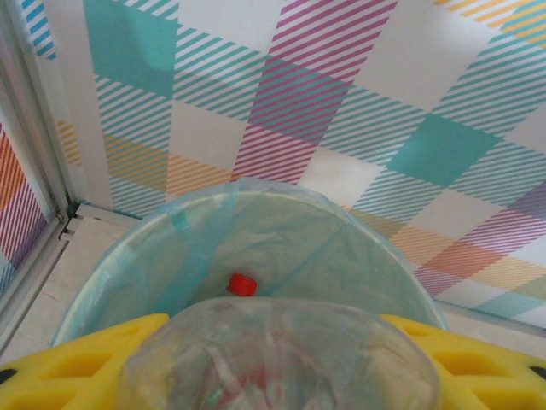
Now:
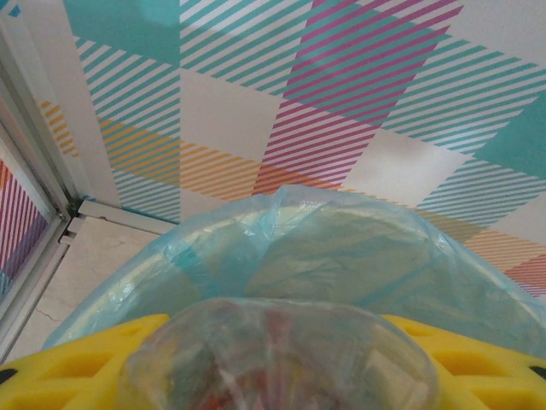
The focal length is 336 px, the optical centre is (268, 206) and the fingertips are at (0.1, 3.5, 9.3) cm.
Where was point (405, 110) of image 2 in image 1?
[334, 133]
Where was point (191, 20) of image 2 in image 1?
[183, 68]
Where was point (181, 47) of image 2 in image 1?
[174, 85]
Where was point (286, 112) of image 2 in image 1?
[250, 133]
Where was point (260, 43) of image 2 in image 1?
[231, 85]
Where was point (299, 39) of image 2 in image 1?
[258, 84]
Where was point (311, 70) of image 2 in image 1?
[267, 104]
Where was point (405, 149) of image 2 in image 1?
[337, 161]
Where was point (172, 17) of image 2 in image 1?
[169, 65]
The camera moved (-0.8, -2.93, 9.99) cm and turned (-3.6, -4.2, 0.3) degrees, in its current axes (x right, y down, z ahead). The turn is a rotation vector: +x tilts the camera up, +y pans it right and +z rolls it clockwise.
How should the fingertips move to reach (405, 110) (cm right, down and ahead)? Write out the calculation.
Same point in image 1: (334, 133)
Lens distortion: small
Corrected for the turn = (334, 133) rotated by (3.6, 4.2, -0.3) degrees = (361, 109)
Disparity in x = 361 - 405 = -44 px
Pixels from centre = 361 - 268 = 93 px
Depth = (focal length × move right - pixels from centre × move ahead) / disparity = (336 × (-0.8) - 93 × 9.99) / (-44) = (-268.8 - 929.07) / (-44) = -1197.87 / (-44) = 27.2 cm
Right of the camera ≈ 11.3 cm
Down from the camera ≈ -7.8 cm
Offset = (right, down, depth) - fingertips = (11.3, -7.8, 27.2) - (0.1, 3.5, 9.3) = (11.2, -11.3, 17.9) cm
If I closed now, would that point be between the fingertips? no
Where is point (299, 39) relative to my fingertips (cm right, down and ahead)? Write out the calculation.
Same point in image 1: (258, 84)
Lens distortion: small
Corrected for the turn = (258, 84) rotated by (3.6, 4.2, -0.3) degrees = (282, 59)
Disparity in y = 59 - 39 = 20 px
Pixels from centre = 59 - 206 = -147 px
Depth = (focal length × move down - pixels from centre × move ahead) / disparity = (336 × (-2.93) - (-147) × 9.99) / 20 = (-984.48 - (-1468.53)) / 20 = 484.05 / 20 = 24.2 cm
Right of the camera = (x - centre x) × depth / focal length = (299 - 268) × 24.2 / 336 = 2.2 cm
Down from the camera = (y - centre y) × depth / focal length = (39 - 206) × 24.2 / 336 = -12.0 cm
Offset = (right, down, depth) - fingertips = (2.2, -12.0, 24.2) - (0.1, 3.5, 9.3) = (2.1, -15.5, 14.9) cm
If I closed now, would that point be between the fingertips? no
